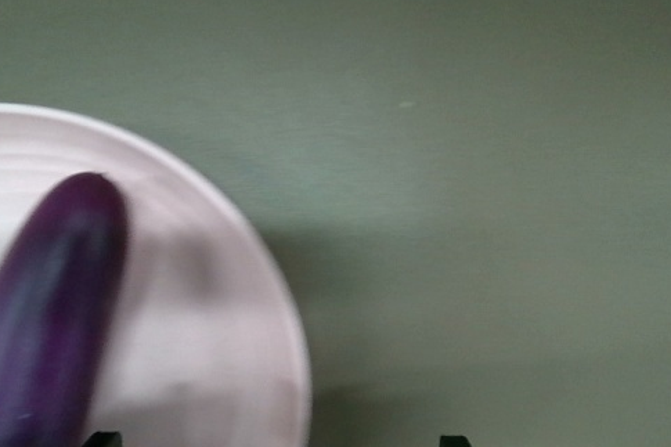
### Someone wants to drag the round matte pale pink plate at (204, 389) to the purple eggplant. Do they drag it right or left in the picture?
Left

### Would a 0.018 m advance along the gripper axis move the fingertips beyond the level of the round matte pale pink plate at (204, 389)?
Nope

